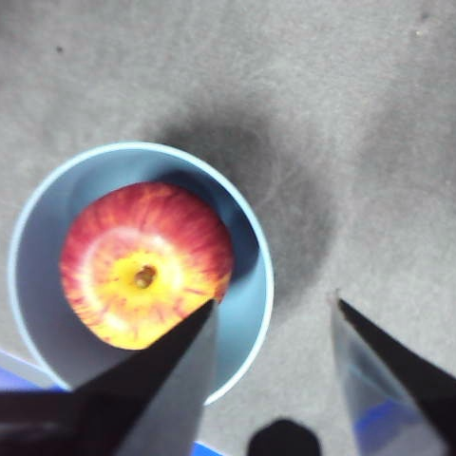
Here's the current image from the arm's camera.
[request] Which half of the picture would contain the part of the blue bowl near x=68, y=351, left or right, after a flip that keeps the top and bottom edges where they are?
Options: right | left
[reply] right
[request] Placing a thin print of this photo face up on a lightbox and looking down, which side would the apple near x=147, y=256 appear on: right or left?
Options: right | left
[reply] left
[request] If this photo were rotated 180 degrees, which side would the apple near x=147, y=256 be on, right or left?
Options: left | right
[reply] right
